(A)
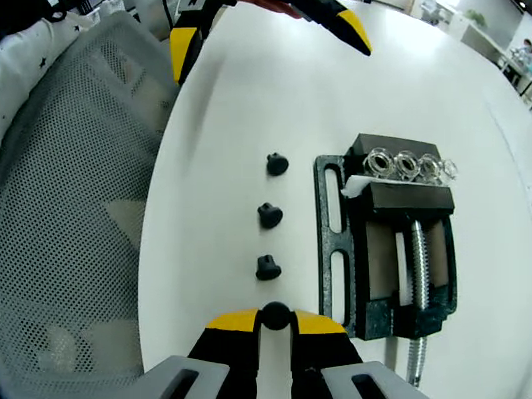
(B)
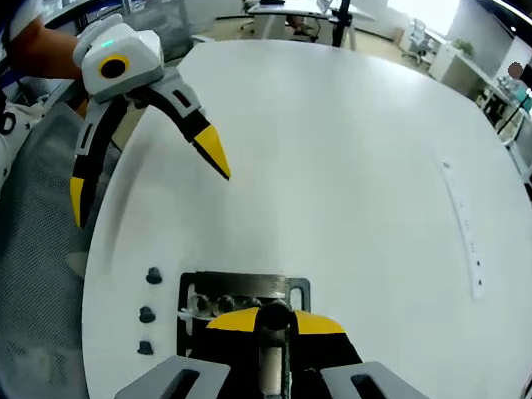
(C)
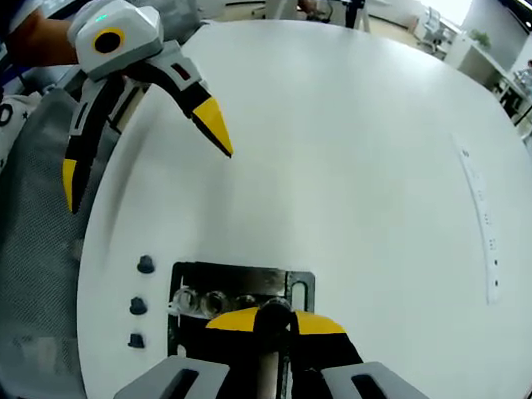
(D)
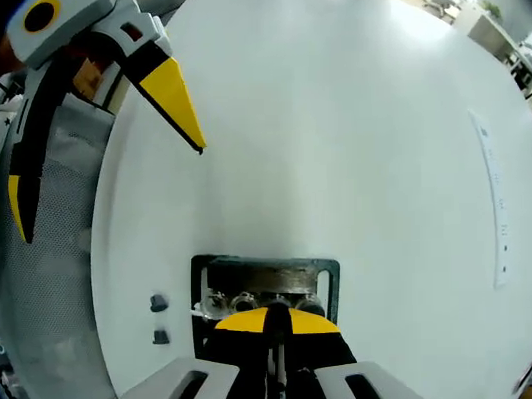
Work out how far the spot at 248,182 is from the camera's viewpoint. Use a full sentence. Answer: The picture puts the spot at 248,182 at a depth of 206 mm.
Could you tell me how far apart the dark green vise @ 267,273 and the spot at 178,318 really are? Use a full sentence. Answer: The distance separating the dark green vise @ 267,273 and the spot at 178,318 is roughly 121 mm.
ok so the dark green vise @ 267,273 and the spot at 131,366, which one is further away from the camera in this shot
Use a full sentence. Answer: For the dark green vise @ 267,273 versus the spot at 131,366, the deeper object is the spot at 131,366.
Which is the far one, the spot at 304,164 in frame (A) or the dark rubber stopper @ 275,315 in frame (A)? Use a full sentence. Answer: Of the spot at 304,164 in frame (A) and the dark rubber stopper @ 275,315 in frame (A), the one farther from the camera is the spot at 304,164 in frame (A).
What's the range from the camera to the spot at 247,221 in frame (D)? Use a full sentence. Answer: Relative to the camera, the spot at 247,221 in frame (D) sits at a depth of 197 mm.
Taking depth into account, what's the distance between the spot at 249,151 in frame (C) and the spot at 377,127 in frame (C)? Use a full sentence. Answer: In the real scene, the spot at 249,151 in frame (C) and the spot at 377,127 in frame (C) are separated by 187 mm, point to point.
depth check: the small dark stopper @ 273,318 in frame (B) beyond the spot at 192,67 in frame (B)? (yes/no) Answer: No
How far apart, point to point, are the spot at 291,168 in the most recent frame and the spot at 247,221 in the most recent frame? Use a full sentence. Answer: The spot at 291,168 in the most recent frame and the spot at 247,221 in the most recent frame sit about 67 mm from each other.
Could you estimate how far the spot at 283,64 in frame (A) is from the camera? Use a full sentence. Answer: The spot at 283,64 in frame (A) has a depth from the camera of 243 mm.
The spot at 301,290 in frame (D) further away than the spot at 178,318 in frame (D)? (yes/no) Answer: No
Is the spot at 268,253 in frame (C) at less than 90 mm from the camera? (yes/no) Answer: No
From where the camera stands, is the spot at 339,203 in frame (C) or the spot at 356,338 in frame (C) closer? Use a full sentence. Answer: Of the spot at 339,203 in frame (C) and the spot at 356,338 in frame (C), the one in front from the camera's view is the spot at 356,338 in frame (C).
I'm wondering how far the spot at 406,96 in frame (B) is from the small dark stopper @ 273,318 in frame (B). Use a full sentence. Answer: Going straight from the small dark stopper @ 273,318 in frame (B) to the spot at 406,96 in frame (B) covers 579 mm.
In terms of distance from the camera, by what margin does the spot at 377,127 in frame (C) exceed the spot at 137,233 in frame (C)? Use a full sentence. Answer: The depth of the spot at 377,127 in frame (C) exceeds that of the spot at 137,233 in frame (C) by 55 mm.
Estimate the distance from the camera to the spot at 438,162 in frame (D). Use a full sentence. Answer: The camera sees the spot at 438,162 in frame (D) at a depth of 200 mm.
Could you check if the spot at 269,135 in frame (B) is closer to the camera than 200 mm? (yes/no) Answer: No
